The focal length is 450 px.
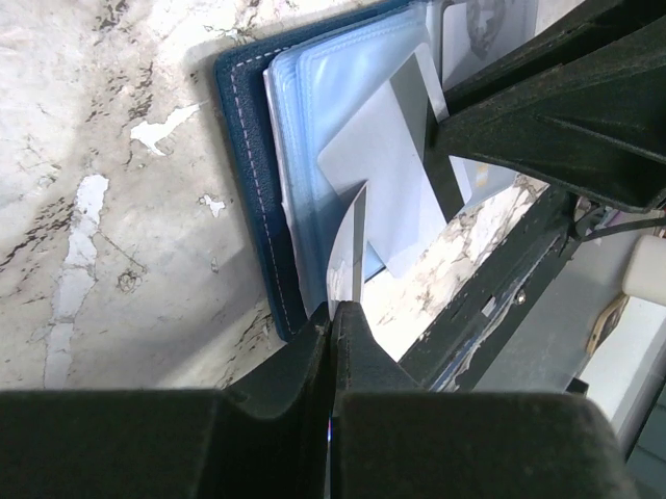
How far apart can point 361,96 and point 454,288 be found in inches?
6.22

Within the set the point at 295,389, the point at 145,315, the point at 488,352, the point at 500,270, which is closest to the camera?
the point at 295,389

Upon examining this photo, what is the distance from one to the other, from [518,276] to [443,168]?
0.618 feet

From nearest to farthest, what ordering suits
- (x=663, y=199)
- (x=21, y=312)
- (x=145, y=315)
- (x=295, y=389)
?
(x=295, y=389)
(x=21, y=312)
(x=145, y=315)
(x=663, y=199)

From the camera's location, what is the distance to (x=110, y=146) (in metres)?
0.104

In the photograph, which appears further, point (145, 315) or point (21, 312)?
point (145, 315)

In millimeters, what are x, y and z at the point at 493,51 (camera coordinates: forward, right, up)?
(179, 65, 80)

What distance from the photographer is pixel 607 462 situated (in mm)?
29

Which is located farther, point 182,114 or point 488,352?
point 488,352

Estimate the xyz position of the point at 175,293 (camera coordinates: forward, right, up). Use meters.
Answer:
(0.131, -0.045, -0.013)

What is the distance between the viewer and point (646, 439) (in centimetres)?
194.9

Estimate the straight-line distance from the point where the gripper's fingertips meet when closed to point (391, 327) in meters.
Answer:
0.088

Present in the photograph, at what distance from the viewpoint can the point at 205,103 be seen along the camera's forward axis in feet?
0.381

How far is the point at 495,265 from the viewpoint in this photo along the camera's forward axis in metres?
0.301

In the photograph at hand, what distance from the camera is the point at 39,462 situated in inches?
1.24

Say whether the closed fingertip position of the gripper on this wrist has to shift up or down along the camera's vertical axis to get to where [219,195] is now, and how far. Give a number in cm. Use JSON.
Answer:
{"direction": "up", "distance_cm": 3.5}

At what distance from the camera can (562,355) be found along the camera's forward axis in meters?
0.586

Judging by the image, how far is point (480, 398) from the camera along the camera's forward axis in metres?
0.033

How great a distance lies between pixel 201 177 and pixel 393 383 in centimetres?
7.7

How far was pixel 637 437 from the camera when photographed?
6.472ft

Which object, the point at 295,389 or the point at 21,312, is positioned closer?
the point at 295,389

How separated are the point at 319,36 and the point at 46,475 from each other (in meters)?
0.121

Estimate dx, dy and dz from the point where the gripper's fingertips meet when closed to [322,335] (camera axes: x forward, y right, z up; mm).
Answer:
(-39, -4, 0)

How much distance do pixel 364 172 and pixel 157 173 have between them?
0.068 meters

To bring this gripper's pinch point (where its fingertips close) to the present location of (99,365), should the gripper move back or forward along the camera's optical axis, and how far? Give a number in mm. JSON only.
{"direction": "back", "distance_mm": 26}

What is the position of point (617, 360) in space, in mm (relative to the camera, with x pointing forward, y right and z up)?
(2225, 1471, -572)
